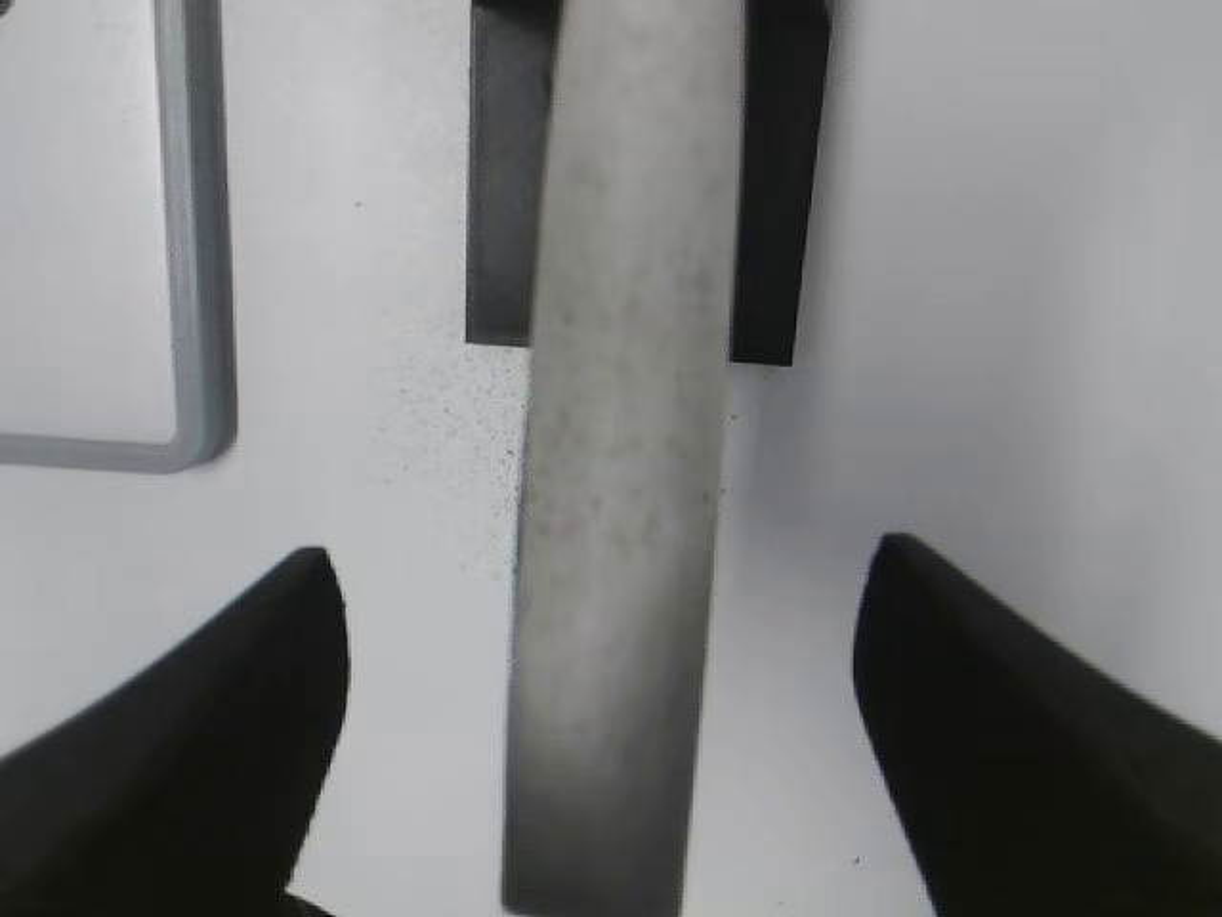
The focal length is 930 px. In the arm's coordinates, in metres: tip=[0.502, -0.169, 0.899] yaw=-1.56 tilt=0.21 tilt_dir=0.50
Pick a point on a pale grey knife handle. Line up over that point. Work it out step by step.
Pale grey knife handle: at (611, 575)
Spot straight below the gripper: (606, 620)
Offset right in the picture: about 0.003 m
Offset up in the picture: about 0.017 m
Picture right, in the arm's axes = (cos(yaw), sin(yaw)) = (cos(-1.56), sin(-1.56)) = (0.011, -1.000)
Picture up, in the arm's axes = (-sin(yaw), cos(yaw)) = (1.000, 0.011)
Move = offset right * picture right + offset up * picture up = 0.003 * (0.011, -1.000) + 0.017 * (1.000, 0.011) = (0.017, -0.003) m
Goal = tip + move = (0.502, -0.169) + (0.017, -0.003) = (0.519, -0.172) m
Length of the move = sqrt(0.017^2 + (-0.003)^2) = 0.017 m
Lined up to begin with (within 0.02 m)? 0.017 < 0.02, so yes
